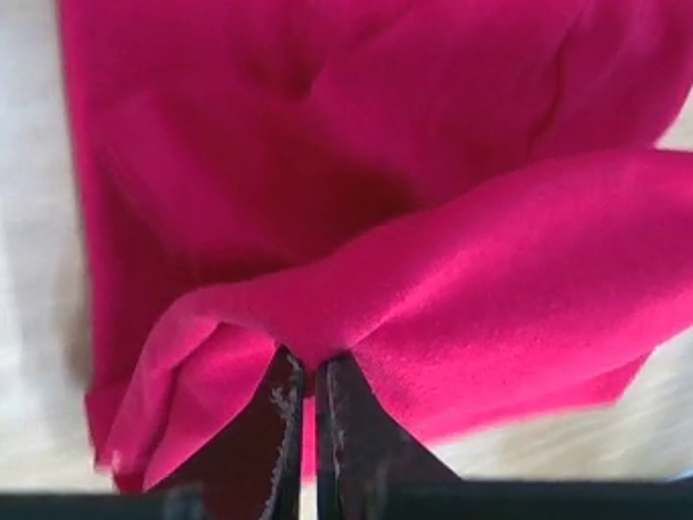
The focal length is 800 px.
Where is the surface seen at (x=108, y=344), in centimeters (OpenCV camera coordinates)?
(-7.6, 2.7, 25.5)

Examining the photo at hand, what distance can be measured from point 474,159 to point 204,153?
9.7cm

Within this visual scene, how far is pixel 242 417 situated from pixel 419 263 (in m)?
0.070

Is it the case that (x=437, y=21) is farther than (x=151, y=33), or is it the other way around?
(x=437, y=21)

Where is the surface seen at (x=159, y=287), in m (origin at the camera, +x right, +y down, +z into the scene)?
(-0.058, 0.009, 0.249)

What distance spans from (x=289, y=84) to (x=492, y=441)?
26.9cm

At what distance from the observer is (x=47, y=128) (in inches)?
8.30

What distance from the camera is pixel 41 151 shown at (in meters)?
0.214

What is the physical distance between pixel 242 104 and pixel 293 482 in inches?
6.40

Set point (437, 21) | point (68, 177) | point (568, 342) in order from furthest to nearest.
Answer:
point (437, 21)
point (68, 177)
point (568, 342)

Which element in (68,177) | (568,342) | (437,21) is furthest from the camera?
(437,21)

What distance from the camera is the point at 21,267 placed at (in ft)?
0.759

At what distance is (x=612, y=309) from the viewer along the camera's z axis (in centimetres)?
20.0

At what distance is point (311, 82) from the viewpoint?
0.777ft

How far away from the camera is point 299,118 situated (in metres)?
0.238

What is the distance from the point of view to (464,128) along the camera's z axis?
0.884 feet

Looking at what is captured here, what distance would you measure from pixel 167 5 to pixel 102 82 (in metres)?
0.026

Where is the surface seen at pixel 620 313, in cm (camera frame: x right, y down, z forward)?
(6.9, 1.4, 20.1)

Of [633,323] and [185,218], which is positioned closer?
[633,323]

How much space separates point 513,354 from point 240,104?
0.105 metres

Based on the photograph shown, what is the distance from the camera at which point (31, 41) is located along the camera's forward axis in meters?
0.196

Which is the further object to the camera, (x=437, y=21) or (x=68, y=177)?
(x=437, y=21)

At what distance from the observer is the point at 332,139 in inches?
9.62
